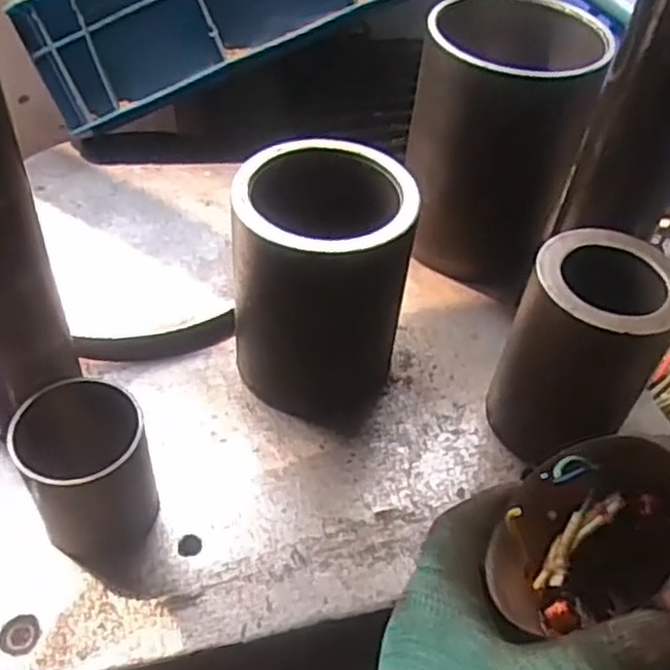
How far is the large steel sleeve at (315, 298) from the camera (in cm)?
48.9
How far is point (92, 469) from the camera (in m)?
0.390
